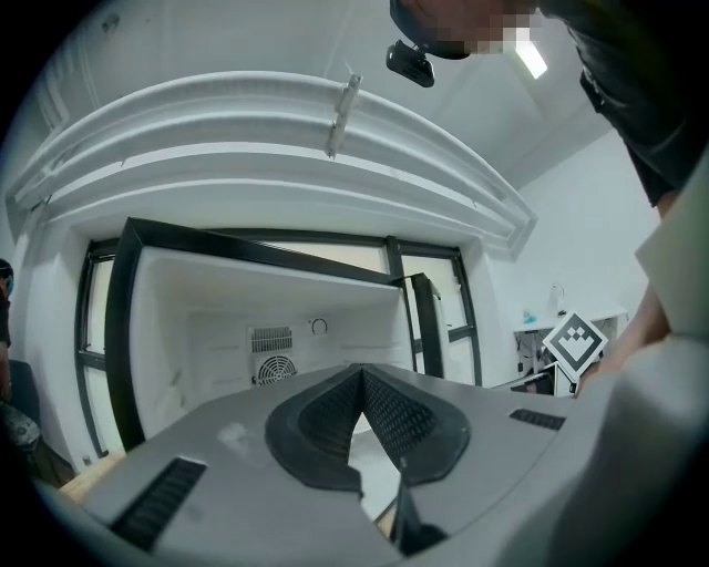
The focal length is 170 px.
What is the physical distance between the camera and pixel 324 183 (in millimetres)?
916

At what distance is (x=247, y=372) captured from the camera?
263 millimetres

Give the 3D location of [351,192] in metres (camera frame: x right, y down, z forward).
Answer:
(-0.035, -0.580, 0.984)

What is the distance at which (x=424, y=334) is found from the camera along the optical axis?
0.311 meters

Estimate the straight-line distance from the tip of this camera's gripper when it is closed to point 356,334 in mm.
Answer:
297

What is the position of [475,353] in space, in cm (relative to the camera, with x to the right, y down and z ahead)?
(123.1, 73.5, 145.2)

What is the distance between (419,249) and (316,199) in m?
0.970

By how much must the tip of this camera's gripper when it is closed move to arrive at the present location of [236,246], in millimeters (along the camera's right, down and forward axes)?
(-112, -85, 15)

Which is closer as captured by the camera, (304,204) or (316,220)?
(304,204)

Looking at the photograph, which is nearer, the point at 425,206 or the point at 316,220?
the point at 316,220

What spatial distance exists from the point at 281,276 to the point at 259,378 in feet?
0.815

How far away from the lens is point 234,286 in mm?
159

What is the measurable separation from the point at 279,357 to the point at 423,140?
3.693 ft

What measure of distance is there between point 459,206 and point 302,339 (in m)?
1.587

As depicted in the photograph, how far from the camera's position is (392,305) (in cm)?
34.4

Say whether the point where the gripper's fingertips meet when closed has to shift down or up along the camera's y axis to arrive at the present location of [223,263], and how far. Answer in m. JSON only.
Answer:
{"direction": "up", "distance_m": 0.070}

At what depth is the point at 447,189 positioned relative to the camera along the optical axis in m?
1.124

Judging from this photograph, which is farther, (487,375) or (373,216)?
(487,375)

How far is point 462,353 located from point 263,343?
5.751 ft

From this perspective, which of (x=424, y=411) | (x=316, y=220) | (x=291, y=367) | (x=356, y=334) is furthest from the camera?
(x=316, y=220)

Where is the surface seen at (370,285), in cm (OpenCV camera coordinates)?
(2.1, 0.3, 26.2)

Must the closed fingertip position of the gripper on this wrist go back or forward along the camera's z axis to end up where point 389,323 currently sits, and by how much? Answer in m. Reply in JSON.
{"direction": "forward", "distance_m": 0.234}

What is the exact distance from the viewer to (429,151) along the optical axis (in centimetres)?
76.9

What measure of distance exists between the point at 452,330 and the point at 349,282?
1.549m

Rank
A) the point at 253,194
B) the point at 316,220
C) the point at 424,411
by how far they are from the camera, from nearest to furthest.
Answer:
the point at 424,411
the point at 253,194
the point at 316,220

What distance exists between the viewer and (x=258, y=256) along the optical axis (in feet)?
0.458

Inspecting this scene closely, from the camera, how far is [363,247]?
50.78 inches
